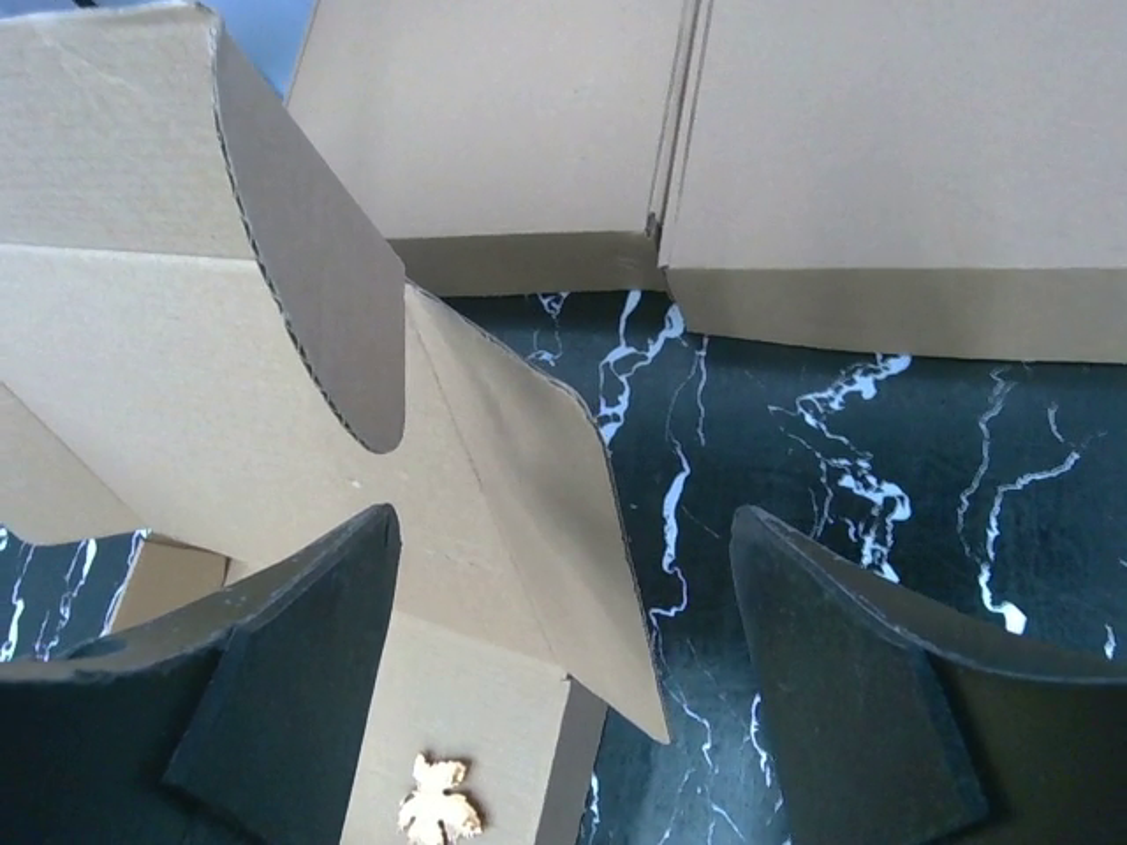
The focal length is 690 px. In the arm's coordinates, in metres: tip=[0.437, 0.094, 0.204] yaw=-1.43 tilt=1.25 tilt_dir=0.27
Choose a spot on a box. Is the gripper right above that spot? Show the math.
Box: at (890, 176)
Where the gripper would land: (717, 604)
Error right in the picture ≈ 0.094 m
Error up in the picture ≈ 0.156 m
Picture right, in the arm's axes = (cos(yaw), sin(yaw)) = (cos(-1.43), sin(-1.43)) = (0.140, -0.990)
Picture up, in the arm's axes = (-sin(yaw), cos(yaw)) = (0.990, 0.140)
Move = error right · picture right + error up · picture up = 0.094 · (0.140, -0.990) + 0.156 · (0.990, 0.140) = (0.168, -0.071) m
Goal = tip + move = (0.437, 0.094) + (0.168, -0.071) = (0.605, 0.023) m
Distance to move = √(0.168² + (-0.071)²) = 0.182 m
Lined up (within 0.02 m)? 0.182 ≥ 0.02, so no
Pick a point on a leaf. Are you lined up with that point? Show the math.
Leaf: at (435, 814)
Where the gripper would land: (717, 604)
Error right in the picture ≈ -0.143 m
Error up in the picture ≈ -0.093 m
Picture right, in the arm's axes = (cos(yaw), sin(yaw)) = (cos(-1.43), sin(-1.43)) = (0.140, -0.990)
Picture up, in the arm's axes = (-sin(yaw), cos(yaw)) = (0.990, 0.140)
Move = error right · picture right + error up · picture up = -0.143 · (0.140, -0.990) + (-0.093) · (0.990, 0.140) = (-0.112, 0.129) m
Goal = tip + move = (0.437, 0.094) + (-0.112, 0.129) = (0.325, 0.223) m
Distance to move = √((-0.112)² + 0.129²) = 0.171 m
Lined up (within 0.02 m)? 0.171 ≥ 0.02, so no
